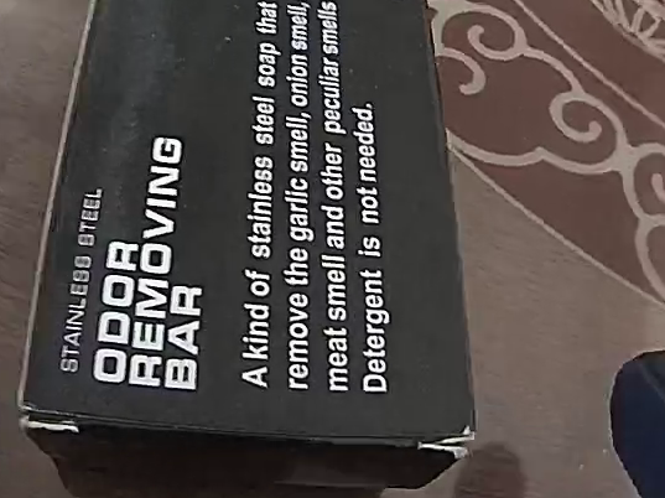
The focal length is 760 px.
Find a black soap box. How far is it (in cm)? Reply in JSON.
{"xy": [247, 278], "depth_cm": 10.0}
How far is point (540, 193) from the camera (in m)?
0.161
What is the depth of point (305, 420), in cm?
9.0
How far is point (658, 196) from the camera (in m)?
0.168
